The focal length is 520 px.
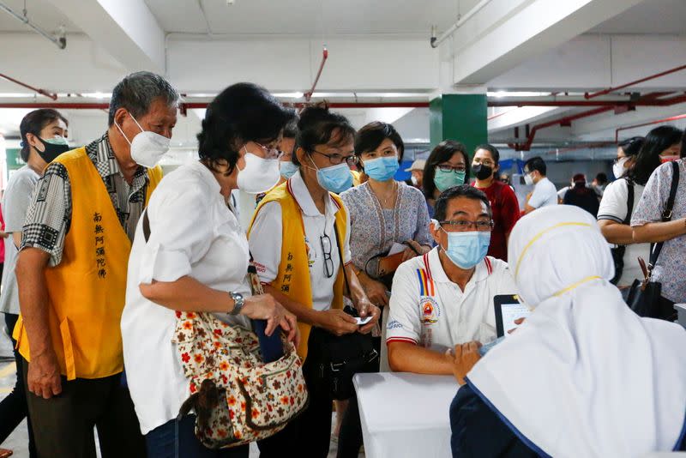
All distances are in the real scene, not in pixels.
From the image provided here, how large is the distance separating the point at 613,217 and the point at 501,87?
15.1ft

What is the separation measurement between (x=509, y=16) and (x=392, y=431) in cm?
483

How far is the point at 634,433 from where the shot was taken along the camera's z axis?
0.91 metres

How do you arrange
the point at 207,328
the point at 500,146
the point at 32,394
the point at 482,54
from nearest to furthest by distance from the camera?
the point at 207,328
the point at 32,394
the point at 482,54
the point at 500,146

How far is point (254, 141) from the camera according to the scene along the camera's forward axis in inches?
58.9

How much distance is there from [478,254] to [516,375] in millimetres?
1028

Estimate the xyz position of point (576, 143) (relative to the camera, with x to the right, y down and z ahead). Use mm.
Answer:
(6283, -2294, 14062)

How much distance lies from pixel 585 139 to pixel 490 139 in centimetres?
276

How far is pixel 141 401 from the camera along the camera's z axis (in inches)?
51.8

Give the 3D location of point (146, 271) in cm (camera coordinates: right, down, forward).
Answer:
(-46, 10, 123)

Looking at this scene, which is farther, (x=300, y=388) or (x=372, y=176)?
(x=372, y=176)

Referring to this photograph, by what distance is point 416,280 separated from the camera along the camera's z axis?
1970 millimetres

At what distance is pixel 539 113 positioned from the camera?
1021 centimetres

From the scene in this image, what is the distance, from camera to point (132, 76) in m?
1.68

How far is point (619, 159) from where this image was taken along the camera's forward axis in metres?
3.70

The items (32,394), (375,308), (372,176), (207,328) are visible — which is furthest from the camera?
(372,176)

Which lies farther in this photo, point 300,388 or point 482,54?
point 482,54

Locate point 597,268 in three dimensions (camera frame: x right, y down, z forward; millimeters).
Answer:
(507, 78, 1042)

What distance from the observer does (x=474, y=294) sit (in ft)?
6.45

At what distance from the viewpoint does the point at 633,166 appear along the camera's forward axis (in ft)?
9.59

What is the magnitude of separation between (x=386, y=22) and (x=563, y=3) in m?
2.39

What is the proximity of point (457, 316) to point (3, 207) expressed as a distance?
7.47 ft

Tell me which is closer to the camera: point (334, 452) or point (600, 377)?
point (600, 377)
